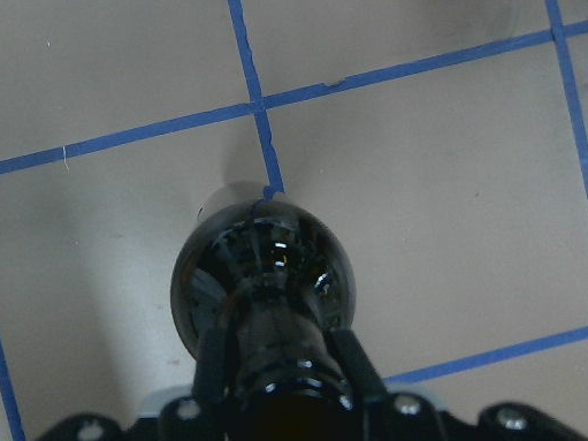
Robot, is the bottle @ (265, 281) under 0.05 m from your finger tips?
Yes
